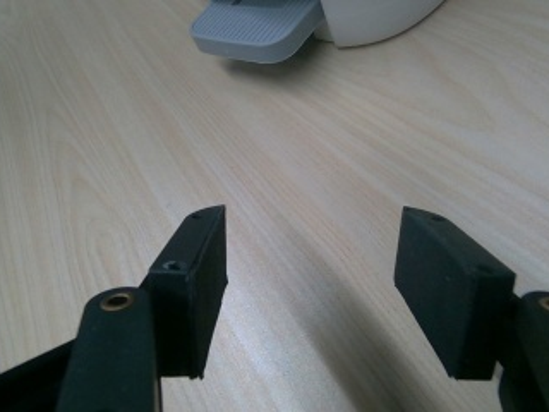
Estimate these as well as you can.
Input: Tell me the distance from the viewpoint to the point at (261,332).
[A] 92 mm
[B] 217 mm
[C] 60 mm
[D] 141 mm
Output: [D] 141 mm
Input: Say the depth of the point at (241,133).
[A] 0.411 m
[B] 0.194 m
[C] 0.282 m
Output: [B] 0.194 m
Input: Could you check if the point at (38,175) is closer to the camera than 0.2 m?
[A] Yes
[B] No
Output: [B] No
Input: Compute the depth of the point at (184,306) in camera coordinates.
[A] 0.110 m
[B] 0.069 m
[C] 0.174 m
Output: [B] 0.069 m
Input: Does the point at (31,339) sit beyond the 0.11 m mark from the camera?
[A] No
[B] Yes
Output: [B] Yes
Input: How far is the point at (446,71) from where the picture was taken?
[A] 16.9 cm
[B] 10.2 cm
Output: [A] 16.9 cm
